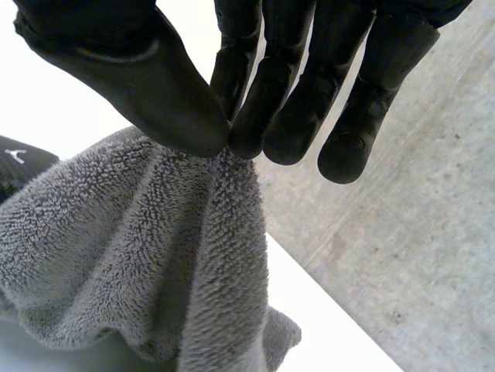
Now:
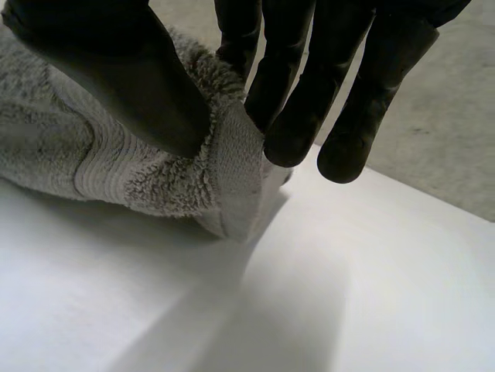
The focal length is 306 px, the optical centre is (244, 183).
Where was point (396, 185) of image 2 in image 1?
out of view
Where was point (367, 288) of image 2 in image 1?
out of view
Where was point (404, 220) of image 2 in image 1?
out of view
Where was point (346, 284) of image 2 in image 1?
out of view
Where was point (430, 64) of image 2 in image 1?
out of view
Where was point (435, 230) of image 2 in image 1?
out of view
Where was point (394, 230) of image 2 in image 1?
out of view
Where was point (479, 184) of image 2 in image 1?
out of view
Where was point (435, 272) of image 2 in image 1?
out of view
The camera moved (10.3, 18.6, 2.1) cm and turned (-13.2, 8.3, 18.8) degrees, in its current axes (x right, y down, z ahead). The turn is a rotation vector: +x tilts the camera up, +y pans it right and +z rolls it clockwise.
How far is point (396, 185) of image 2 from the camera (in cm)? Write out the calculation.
Same point in image 1: out of view, so can't triangulate
Estimated depth: about 60.4 cm
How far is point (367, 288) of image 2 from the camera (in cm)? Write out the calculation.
Same point in image 1: out of view, so can't triangulate
Estimated depth: about 27.6 cm
